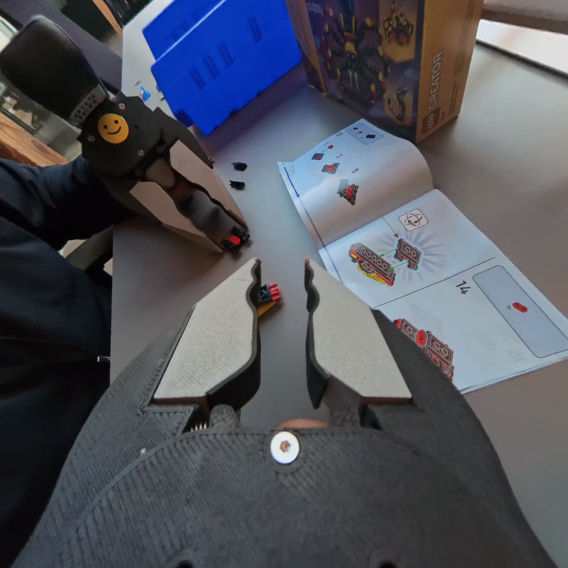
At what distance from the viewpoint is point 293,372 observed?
0.589 ft

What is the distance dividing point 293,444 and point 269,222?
0.225m

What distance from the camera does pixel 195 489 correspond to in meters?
0.044

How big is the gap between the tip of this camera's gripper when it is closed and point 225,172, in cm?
22.9

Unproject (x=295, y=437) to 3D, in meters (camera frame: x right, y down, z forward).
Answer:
(0.002, 0.033, 0.052)

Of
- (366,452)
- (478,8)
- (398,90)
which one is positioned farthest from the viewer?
(398,90)

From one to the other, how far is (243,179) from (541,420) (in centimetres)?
32.4

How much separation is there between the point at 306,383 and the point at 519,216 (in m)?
0.184

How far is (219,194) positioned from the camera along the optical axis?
0.240m

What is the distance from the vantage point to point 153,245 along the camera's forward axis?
1.061 feet

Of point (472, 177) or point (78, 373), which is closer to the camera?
point (472, 177)

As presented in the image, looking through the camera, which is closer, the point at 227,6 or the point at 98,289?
the point at 227,6

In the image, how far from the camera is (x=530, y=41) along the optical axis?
0.202m

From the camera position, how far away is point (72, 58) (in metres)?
0.147

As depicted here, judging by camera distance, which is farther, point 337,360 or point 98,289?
point 98,289

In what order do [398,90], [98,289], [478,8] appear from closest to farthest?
[478,8]
[398,90]
[98,289]

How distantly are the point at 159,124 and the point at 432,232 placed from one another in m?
0.258

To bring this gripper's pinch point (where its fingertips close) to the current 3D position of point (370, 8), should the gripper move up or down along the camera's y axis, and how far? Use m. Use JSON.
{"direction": "up", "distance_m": 0.179}

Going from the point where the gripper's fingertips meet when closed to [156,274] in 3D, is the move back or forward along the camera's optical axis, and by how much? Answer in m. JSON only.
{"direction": "forward", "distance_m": 0.143}

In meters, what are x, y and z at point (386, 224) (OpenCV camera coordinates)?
(0.082, -0.047, 0.191)

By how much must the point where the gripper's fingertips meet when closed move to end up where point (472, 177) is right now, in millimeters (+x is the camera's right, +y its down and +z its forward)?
(144, -67, 29)

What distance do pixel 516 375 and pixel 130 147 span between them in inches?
13.17

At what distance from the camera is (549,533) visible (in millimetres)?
105

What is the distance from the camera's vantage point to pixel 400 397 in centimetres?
6.4

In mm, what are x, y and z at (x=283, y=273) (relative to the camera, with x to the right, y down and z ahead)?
(-1, -10, 219)

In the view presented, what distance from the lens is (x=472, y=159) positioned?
0.615ft

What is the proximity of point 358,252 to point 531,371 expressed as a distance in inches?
4.73
